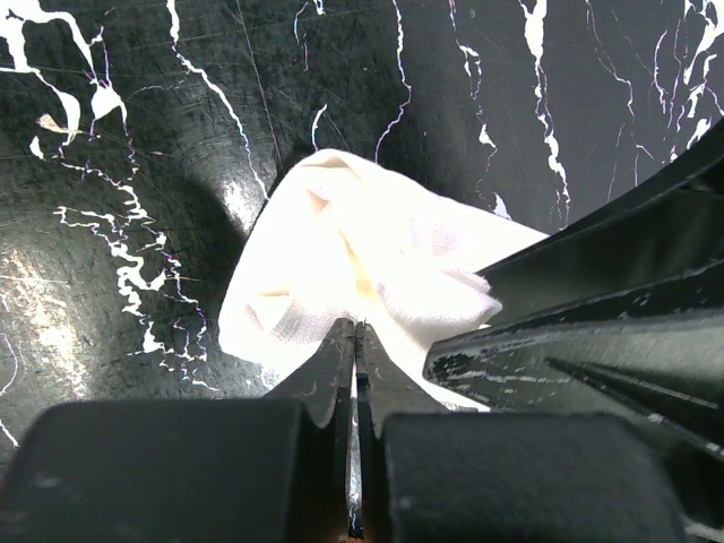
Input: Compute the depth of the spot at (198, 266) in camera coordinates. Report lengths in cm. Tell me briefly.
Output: Somewhere near 15.9cm.
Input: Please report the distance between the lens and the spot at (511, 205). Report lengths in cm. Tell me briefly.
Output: The camera is 21.0cm from the spot at (511, 205).
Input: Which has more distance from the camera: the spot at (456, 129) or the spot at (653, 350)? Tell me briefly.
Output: My answer is the spot at (456, 129).
